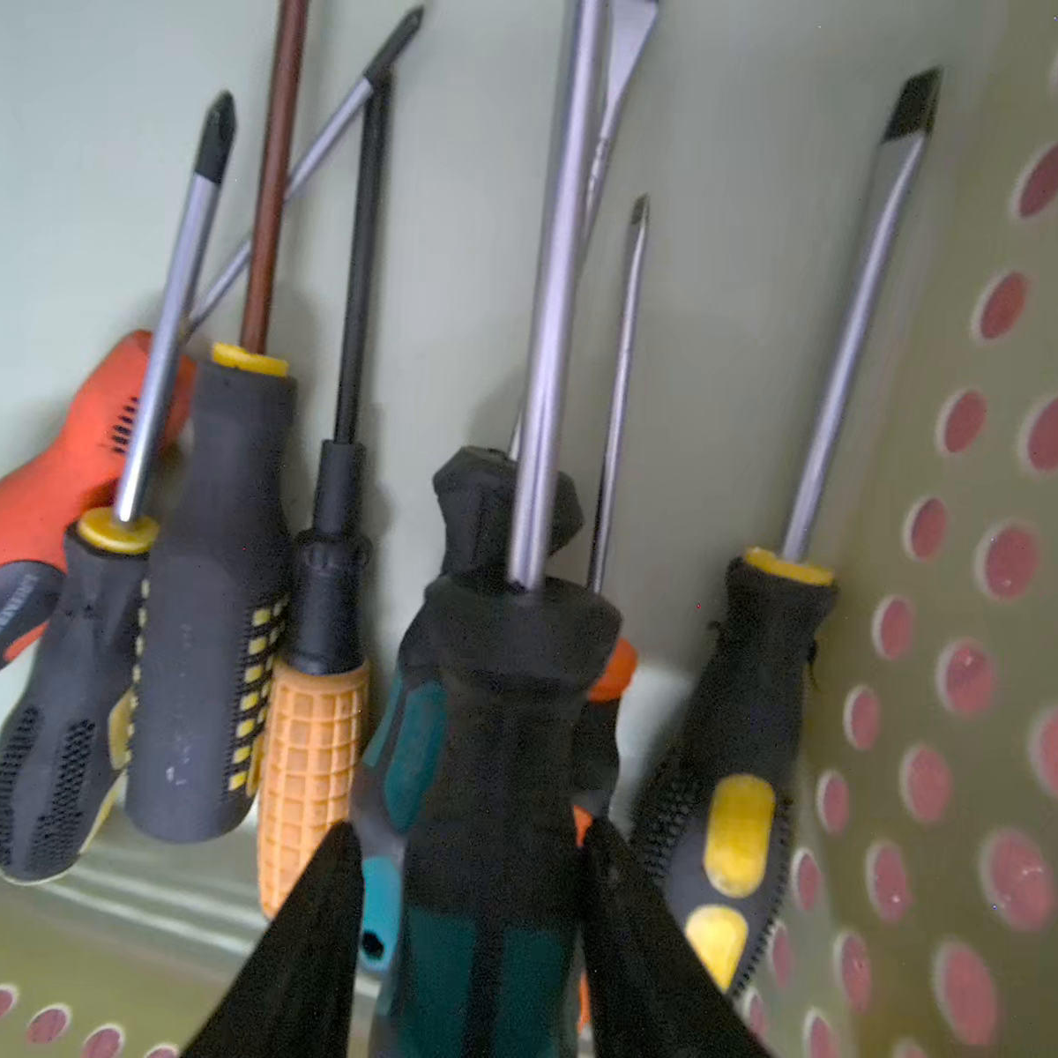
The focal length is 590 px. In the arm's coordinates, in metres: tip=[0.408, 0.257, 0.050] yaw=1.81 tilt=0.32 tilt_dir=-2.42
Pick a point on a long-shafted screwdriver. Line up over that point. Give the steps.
Long-shafted screwdriver: at (318, 711)
Spot straight below the gripper: (485, 861)
Error right in the image: about -0.036 m
Error up in the image: about 0.012 m
Image right, in the arm's axes = (cos(yaw), sin(yaw)) = (cos(1.81), sin(1.81)) = (-0.237, 0.972)
Image up, in the arm's axes = (-sin(yaw), cos(yaw)) = (-0.972, -0.237)
Move = error right * image right + error up * image up = -0.036 * (-0.237, 0.972) + 0.012 * (-0.972, -0.237) = (-0.003, -0.038) m
Target = tip + move = (0.408, 0.257) + (-0.003, -0.038) = (0.405, 0.219) m
Distance to move = sqrt((-0.003)^2 + (-0.038)^2) = 0.038 m
Lined up to begin with (within 0.02 m)? 0.038 >= 0.02, so no
